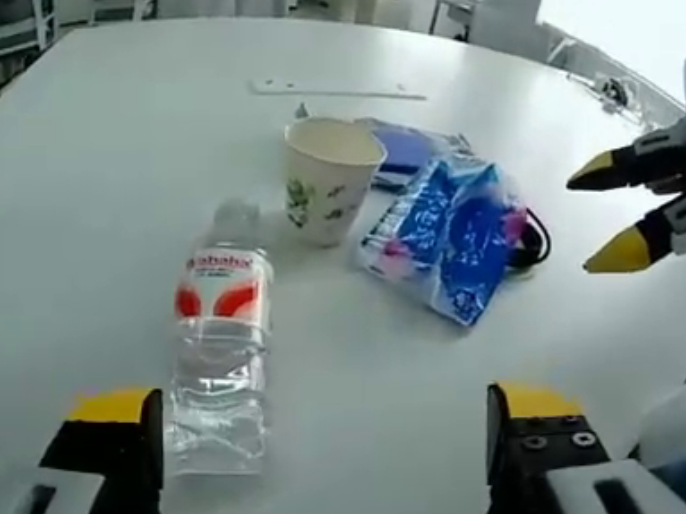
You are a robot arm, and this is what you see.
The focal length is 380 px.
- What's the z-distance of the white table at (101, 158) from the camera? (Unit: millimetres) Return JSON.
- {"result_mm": 326}
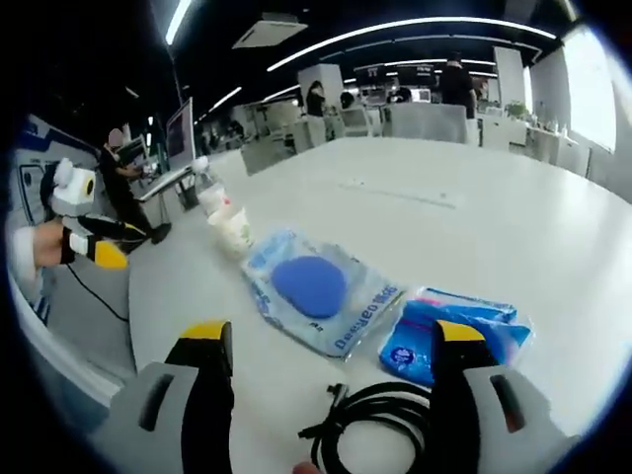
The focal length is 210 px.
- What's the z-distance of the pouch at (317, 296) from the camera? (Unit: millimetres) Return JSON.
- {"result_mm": 233}
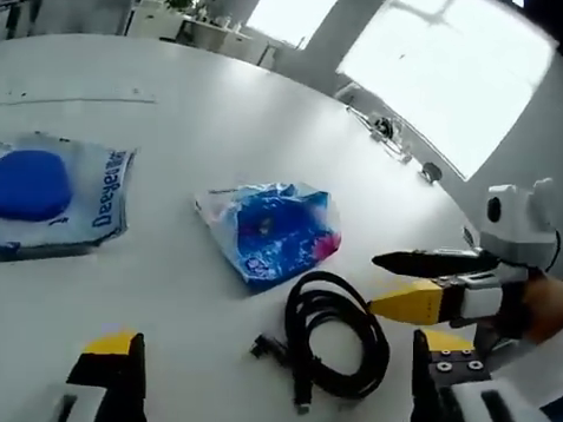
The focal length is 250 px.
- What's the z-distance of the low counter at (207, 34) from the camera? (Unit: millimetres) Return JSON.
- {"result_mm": 2678}
